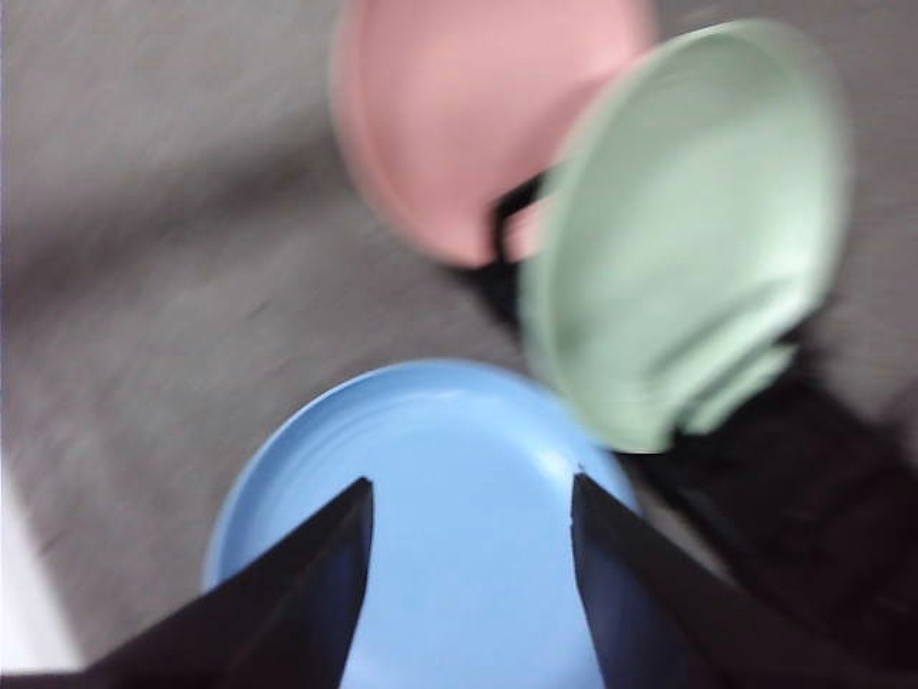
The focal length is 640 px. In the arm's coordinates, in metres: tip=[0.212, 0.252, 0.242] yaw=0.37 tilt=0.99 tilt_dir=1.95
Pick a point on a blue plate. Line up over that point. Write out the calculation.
Blue plate: pixel (469, 452)
Spot straight below the gripper: (478, 674)
Error right in the image ≈ -0.004 m
Error up in the image ≈ 0.102 m
Image right, in the arm's axes = (cos(yaw), sin(yaw)) = (cos(0.37), sin(0.37)) = (0.932, 0.362)
Image up, in the arm's axes = (-sin(yaw), cos(yaw)) = (-0.362, 0.932)
Move = error right × image right + error up × image up = -0.004 × (0.932, 0.362) + 0.102 × (-0.362, 0.932) = (-0.041, 0.094) m
New position = tip + move = (0.212, 0.252) + (-0.041, 0.094) = (0.171, 0.346) m
Distance to move = √((-0.041)² + 0.094²) = 0.103 m
Lined up before moving (within 0.02 m)? 0.103 ≥ 0.02, so no
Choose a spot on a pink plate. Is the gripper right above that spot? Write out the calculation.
Pink plate: pixel (456, 96)
Spot straight below the gripper: (478, 674)
Error right in the image ≈ -0.011 m
Error up in the image ≈ 0.289 m
Image right, in the arm's axes = (cos(yaw), sin(yaw)) = (cos(0.37), sin(0.37)) = (0.932, 0.362)
Image up, in the arm's axes = (-sin(yaw), cos(yaw)) = (-0.362, 0.932)
Move = error right × image right + error up × image up = -0.011 × (0.932, 0.362) + 0.289 × (-0.362, 0.932) = (-0.115, 0.265) m
New position = tip + move = (0.212, 0.252) + (-0.115, 0.265) = (0.097, 0.517) m
Distance to move = √((-0.115)² + 0.265²) = 0.289 m
Lined up (within 0.02 m)? 0.289 ≥ 0.02, so no
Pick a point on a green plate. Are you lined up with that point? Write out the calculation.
Green plate: pixel (693, 226)
Spot straight below the gripper: (478, 674)
Error right in the image ≈ 0.113 m
Error up in the image ≈ 0.197 m
Image right, in the arm's axes = (cos(yaw), sin(yaw)) = (cos(0.37), sin(0.37)) = (0.932, 0.362)
Image up, in the arm's axes = (-sin(yaw), cos(yaw)) = (-0.362, 0.932)
Move = error right × image right + error up × image up = 0.113 × (0.932, 0.362) + 0.197 × (-0.362, 0.932) = (0.034, 0.225) m
New position = tip + move = (0.212, 0.252) + (0.034, 0.225) = (0.246, 0.477) m
Distance to move = √(0.034² + 0.225²) = 0.228 m
Lined up (within 0.02 m)? 0.228 ≥ 0.02, so no
